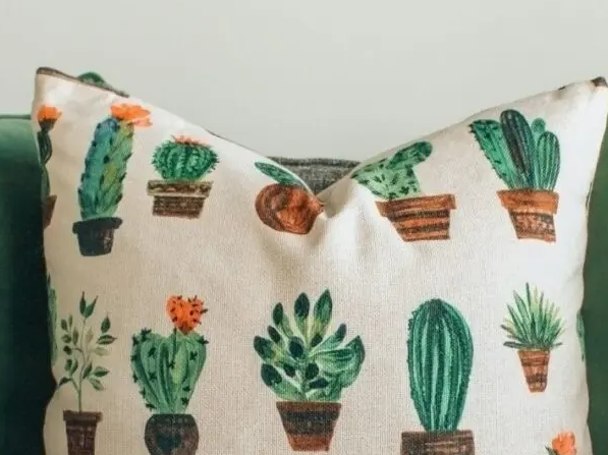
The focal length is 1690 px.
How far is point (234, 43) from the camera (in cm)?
175.0
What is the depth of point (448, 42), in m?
1.75
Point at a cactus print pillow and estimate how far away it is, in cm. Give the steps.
Pixel: (313, 388)
Endpoints: (51, 402), (581, 367)
Apparent size = sqrt((581 - 51)^2 + (402 - 367)^2) = 531 px
Physical size: about 40.6 cm
Distance from the camera = focal length * physical size / apparent size = 1690 * 40.6 / 531 = 129.2 cm
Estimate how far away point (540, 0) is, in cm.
173.9
